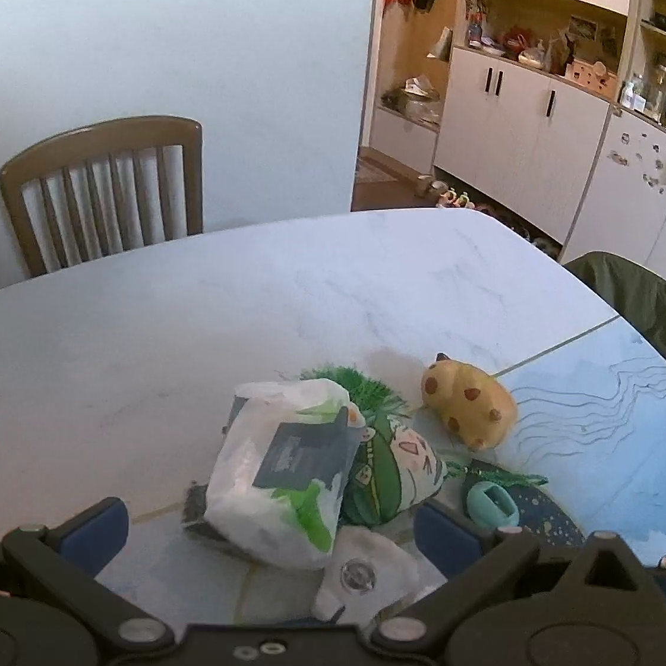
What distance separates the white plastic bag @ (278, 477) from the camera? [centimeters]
20.3 cm

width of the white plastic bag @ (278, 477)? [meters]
0.064 m

